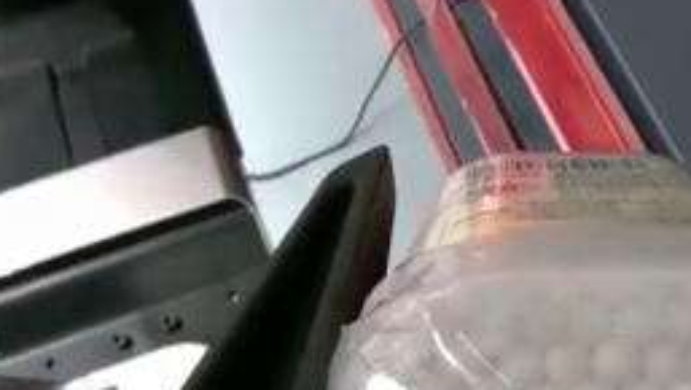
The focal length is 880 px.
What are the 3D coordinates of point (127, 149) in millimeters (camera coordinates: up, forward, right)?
(23, 484, -108)

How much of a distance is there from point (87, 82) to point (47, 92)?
2.1cm

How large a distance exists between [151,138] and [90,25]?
83mm

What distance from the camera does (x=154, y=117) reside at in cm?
49.2

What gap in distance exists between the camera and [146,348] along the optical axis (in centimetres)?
45.7

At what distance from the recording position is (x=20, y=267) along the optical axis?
459mm

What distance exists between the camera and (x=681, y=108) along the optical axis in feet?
1.028

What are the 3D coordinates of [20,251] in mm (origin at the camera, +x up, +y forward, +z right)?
(-28, 463, -152)

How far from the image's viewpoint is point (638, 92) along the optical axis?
0.322m

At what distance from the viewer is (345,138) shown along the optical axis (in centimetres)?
139.6

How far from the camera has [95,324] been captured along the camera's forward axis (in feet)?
1.557

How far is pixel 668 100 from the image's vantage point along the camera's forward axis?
317 millimetres

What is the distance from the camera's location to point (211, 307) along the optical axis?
46.8 centimetres

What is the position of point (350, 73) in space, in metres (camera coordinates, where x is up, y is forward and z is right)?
(0.193, 1.447, 0.014)
